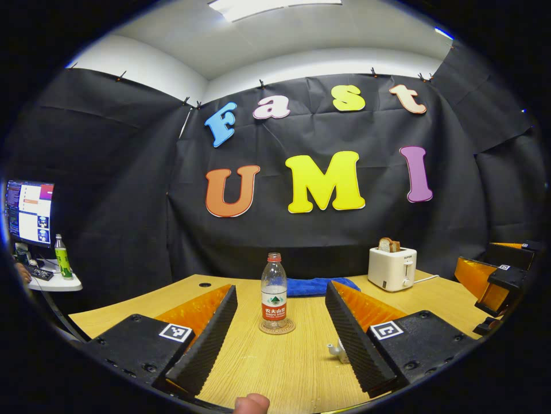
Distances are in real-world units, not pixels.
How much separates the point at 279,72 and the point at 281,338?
1.86 meters

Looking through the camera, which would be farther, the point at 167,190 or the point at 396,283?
the point at 167,190

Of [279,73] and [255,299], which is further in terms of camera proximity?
[279,73]

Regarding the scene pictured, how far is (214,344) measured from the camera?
0.240ft

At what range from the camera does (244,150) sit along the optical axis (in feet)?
3.04

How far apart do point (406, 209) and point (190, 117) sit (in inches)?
59.01

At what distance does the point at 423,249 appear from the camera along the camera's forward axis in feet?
2.02

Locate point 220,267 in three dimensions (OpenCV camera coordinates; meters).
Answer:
(-0.276, 0.337, 0.833)

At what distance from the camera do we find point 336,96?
2.759 feet

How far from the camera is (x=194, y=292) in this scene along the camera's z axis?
56.0 cm

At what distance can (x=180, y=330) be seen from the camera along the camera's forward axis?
62 millimetres

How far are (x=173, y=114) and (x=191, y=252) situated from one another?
1.05 m

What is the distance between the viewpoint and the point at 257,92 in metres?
1.02

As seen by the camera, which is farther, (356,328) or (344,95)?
(344,95)

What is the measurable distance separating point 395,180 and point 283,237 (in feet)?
1.91

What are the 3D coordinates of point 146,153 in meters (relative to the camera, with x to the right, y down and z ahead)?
(-0.742, -0.348, 0.819)

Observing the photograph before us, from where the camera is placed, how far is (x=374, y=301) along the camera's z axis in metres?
0.10

